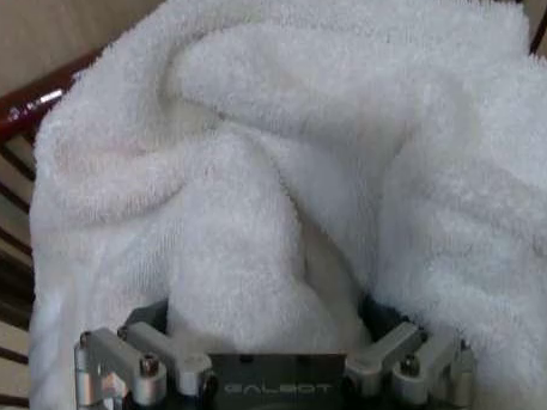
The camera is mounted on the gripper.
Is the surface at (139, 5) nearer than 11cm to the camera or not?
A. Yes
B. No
B
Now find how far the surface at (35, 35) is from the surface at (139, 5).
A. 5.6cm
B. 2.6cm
A
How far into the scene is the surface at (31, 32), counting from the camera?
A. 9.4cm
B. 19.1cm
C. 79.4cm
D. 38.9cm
B
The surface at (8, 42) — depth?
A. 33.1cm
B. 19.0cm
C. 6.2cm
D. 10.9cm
B
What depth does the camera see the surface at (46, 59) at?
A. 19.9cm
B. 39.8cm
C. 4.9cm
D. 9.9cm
A
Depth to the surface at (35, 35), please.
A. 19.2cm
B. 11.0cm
A
